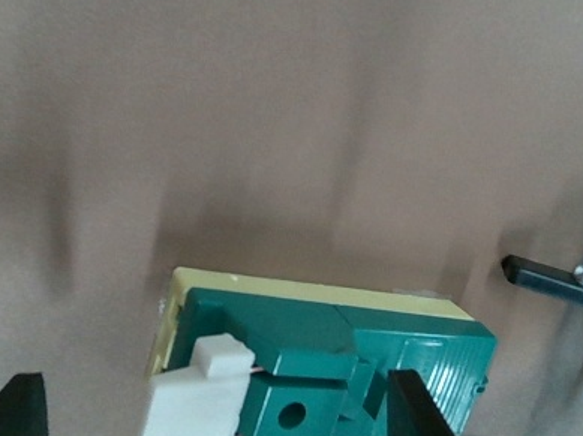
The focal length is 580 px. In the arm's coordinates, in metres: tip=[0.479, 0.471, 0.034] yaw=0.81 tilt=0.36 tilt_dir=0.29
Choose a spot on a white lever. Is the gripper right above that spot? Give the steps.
White lever: pixel (200, 400)
Where the gripper would land: (217, 381)
Error right in the picture ≈ -0.008 m
Error up in the picture ≈ 0.001 m
Picture right, in the arm's axes = (cos(yaw), sin(yaw)) = (cos(0.81), sin(0.81)) = (0.689, 0.724)
Picture up, in the arm's axes = (-sin(yaw), cos(yaw)) = (-0.724, 0.689)
Move = error right × picture right + error up × picture up = -0.008 × (0.689, 0.724) + 0.001 × (-0.724, 0.689) = (-0.006, -0.005) m
Goal = tip + move = (0.479, 0.471) + (-0.006, -0.005) = (0.473, 0.466) m
Distance to move = √((-0.006)² + (-0.005)²) = 0.008 m
Lined up (within 0.02 m)? 0.008 < 0.02, so yes
